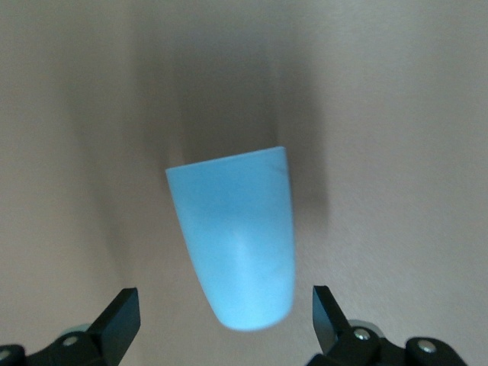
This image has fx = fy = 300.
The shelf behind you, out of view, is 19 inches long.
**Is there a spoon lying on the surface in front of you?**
No, there is no spoon in view.

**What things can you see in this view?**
A blue cup, two black gripper fingers and a pale surface

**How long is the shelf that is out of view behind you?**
The shelf is 19 inches long.

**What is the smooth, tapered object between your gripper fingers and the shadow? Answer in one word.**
Cup

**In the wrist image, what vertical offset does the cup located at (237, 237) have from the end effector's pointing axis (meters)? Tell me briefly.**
Should be 0.030 m up.

